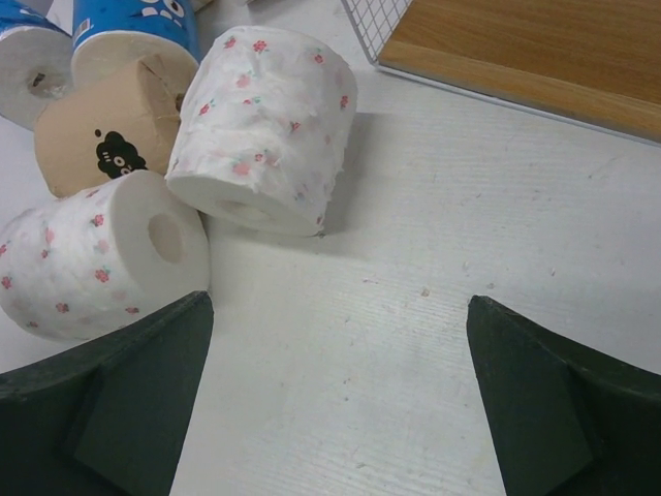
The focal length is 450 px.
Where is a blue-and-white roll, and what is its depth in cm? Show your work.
Pixel: (127, 30)
Endpoints: (73, 47), (197, 47)
Size in the image = 197 - 73 = 124 px
Real size ≈ 10.0 cm
Distance from the camera = focal length × real size / size in the image = 450 × 10.0 / 124 = 36.3 cm
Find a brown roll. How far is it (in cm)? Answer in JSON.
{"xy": [105, 129], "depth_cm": 33.3}
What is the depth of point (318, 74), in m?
0.30
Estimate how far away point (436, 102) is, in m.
0.35
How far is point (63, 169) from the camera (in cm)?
35.3
